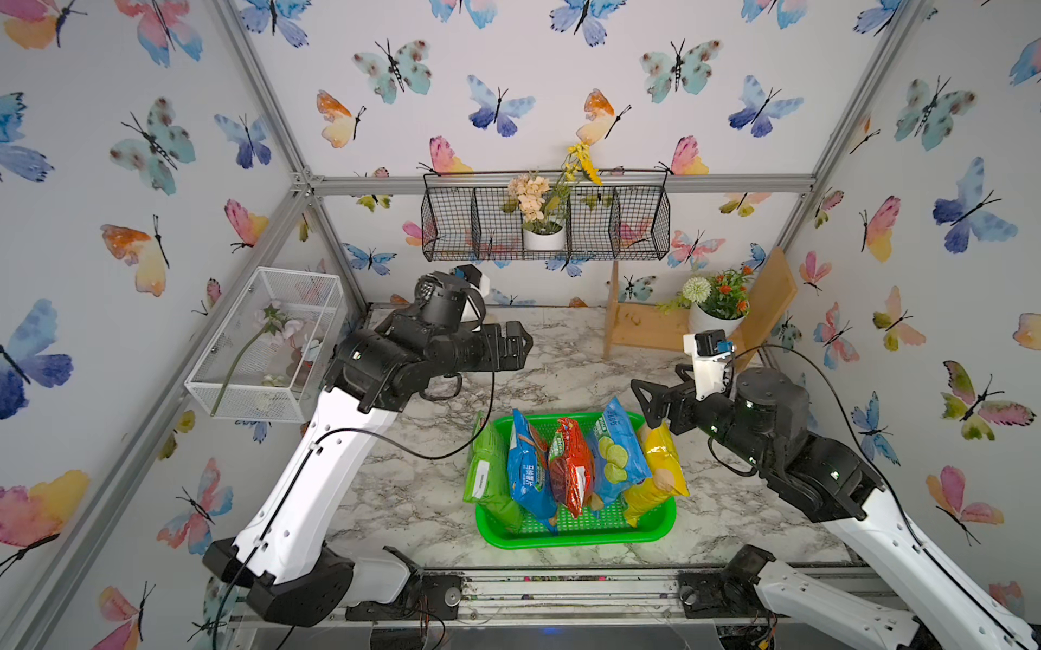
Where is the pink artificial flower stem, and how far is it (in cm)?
(270, 323), 75.6 cm
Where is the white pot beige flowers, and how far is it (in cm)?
(544, 224), 91.4 cm
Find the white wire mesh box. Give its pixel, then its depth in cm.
(271, 361), 72.7 cm
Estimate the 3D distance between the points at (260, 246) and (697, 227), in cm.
100.1
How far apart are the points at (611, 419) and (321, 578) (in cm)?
52.9
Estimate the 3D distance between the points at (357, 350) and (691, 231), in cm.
94.0
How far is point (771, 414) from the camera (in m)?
0.450
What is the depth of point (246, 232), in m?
0.809
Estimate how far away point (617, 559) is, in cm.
80.0
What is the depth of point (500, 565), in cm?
79.9
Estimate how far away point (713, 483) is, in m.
0.894
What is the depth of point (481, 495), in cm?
69.3
